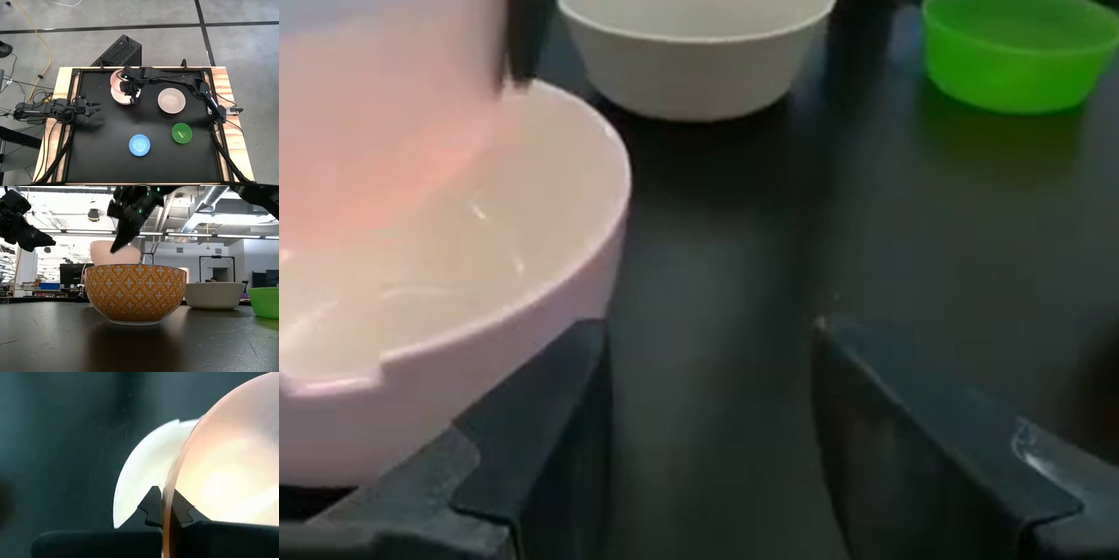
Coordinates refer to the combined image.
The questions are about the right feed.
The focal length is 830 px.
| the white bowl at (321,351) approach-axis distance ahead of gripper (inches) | 7.0 |
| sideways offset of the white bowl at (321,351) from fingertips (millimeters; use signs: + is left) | 129 |
